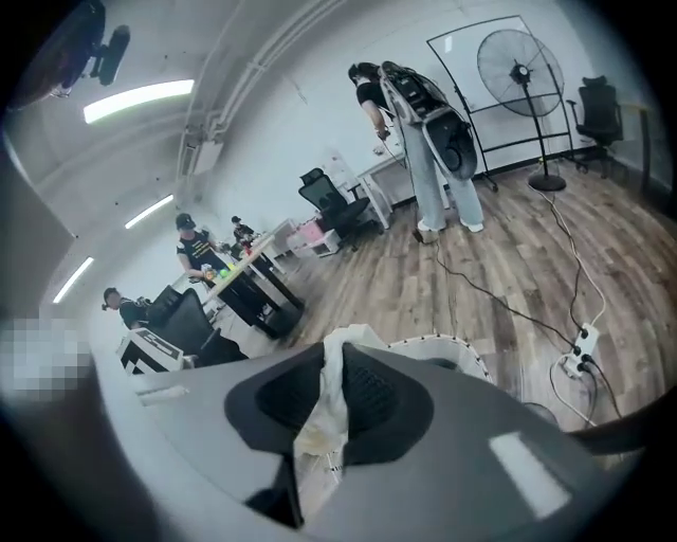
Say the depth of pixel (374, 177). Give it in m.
2.028
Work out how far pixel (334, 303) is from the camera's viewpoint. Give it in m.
1.383
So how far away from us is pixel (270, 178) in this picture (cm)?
260.1
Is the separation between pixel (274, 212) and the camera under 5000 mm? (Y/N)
Y
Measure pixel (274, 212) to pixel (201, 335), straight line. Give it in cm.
282.9
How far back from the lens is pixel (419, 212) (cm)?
173.9
